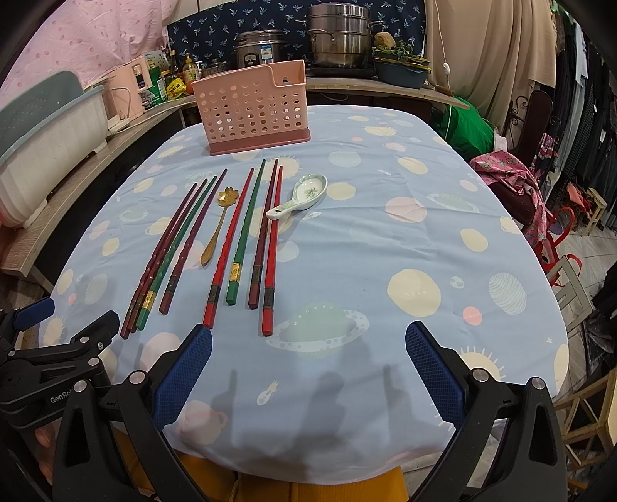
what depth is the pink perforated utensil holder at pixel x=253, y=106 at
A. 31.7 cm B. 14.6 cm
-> A. 31.7 cm
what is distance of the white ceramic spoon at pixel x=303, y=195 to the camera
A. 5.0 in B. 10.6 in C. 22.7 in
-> B. 10.6 in
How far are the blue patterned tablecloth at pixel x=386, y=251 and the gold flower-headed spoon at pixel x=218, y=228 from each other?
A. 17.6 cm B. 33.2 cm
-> A. 17.6 cm
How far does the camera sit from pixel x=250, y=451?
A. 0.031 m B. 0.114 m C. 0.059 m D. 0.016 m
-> B. 0.114 m
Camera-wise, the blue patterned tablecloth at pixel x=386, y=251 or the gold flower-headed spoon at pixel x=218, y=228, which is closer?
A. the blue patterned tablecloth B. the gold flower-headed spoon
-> A. the blue patterned tablecloth
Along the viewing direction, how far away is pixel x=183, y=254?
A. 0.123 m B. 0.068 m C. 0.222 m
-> C. 0.222 m
